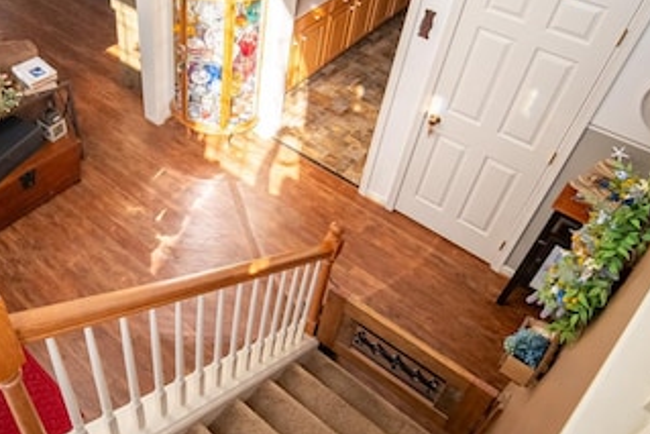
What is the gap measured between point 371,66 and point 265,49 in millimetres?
1805

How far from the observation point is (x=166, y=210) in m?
4.38

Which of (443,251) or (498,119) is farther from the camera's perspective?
(443,251)

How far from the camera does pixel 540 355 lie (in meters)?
2.87

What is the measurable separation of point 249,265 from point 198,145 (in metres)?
2.94

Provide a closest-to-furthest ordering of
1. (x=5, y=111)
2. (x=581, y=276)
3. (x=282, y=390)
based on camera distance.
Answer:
(x=581, y=276) → (x=282, y=390) → (x=5, y=111)

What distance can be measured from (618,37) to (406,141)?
57.2 inches

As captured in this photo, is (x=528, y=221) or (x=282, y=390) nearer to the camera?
(x=282, y=390)

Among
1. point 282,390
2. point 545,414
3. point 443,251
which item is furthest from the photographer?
point 443,251

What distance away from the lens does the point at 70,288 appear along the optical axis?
148 inches

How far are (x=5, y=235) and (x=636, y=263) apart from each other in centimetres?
387

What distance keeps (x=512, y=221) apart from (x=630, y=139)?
93 centimetres

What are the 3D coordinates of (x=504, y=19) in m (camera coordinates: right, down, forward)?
(0.99, -1.15, 3.42)

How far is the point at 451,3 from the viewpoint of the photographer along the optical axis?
3.51 meters

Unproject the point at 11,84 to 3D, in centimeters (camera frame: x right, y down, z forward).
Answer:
(-245, -103, 395)

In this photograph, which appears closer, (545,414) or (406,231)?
(545,414)

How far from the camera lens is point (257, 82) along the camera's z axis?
15.4 feet

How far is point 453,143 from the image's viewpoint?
4.08 m

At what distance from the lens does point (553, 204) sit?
383 cm

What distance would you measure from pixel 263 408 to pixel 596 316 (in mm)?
1455

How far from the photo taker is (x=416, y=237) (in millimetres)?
4547

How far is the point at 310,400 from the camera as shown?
10.0ft

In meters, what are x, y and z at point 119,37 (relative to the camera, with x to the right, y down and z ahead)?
(-2.16, -1.89, 5.48)
